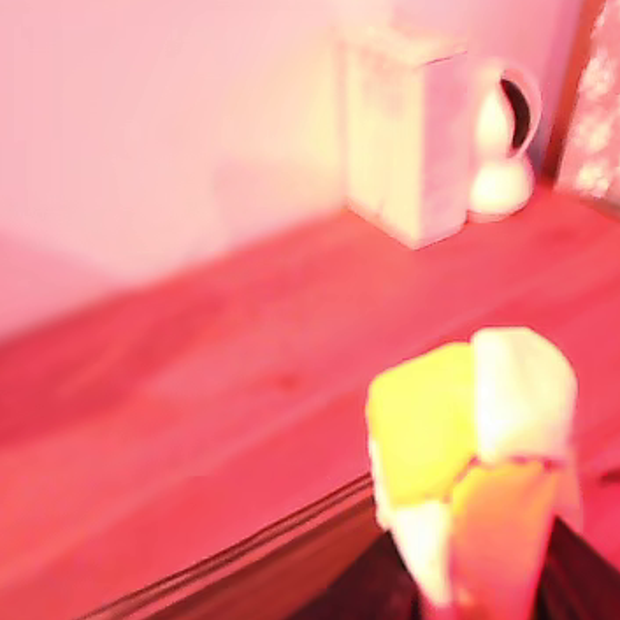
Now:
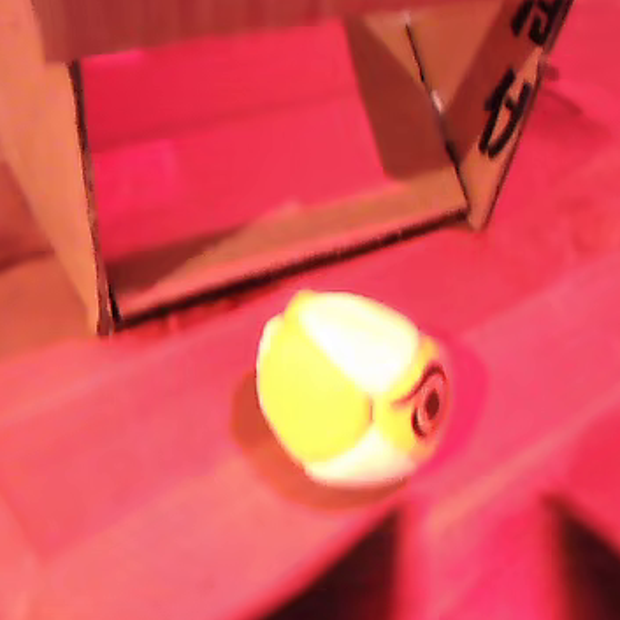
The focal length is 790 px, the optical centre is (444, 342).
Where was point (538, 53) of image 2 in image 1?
out of view
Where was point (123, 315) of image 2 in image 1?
out of view
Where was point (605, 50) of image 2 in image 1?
out of view
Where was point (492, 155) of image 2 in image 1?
out of view
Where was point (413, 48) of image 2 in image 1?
out of view
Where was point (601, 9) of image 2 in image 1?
out of view
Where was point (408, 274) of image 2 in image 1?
out of view
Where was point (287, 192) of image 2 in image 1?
out of view
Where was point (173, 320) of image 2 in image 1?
out of view
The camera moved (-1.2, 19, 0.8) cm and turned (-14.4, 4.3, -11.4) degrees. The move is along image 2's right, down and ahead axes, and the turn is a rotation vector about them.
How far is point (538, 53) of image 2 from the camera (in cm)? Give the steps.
Same point in image 1: out of view, so can't triangulate
Depth by eye ≈ 25.4 cm
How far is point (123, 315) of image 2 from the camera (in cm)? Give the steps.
Same point in image 1: out of view, so can't triangulate
Depth by eye ≈ 23.9 cm
